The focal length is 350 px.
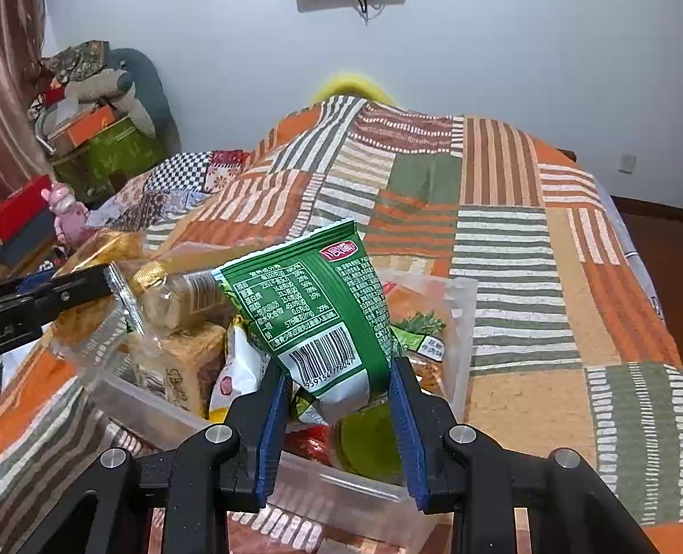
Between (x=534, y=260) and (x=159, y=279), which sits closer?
(x=159, y=279)

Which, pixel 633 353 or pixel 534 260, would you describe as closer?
pixel 633 353

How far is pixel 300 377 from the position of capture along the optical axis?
0.103 m

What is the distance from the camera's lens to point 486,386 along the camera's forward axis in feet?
0.734

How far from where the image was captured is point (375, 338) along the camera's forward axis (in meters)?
0.113

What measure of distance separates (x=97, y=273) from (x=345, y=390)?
153mm

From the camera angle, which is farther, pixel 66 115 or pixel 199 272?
pixel 66 115

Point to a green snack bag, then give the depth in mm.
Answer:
[324,315], 108 mm

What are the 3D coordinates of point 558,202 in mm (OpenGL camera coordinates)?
(301, 104, -417)

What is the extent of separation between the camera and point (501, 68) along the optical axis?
1.091 metres

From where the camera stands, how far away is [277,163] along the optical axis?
529 millimetres

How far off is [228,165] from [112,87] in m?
0.944

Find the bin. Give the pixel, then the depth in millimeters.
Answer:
[456,315], 185 millimeters

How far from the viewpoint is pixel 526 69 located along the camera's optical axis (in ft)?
3.478

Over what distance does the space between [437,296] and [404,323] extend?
3.7cm

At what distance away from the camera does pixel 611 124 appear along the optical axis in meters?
1.077

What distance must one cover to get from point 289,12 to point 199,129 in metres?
0.725

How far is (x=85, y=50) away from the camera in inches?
46.27

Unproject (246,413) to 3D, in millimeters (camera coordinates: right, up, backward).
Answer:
(-25, -36, -86)
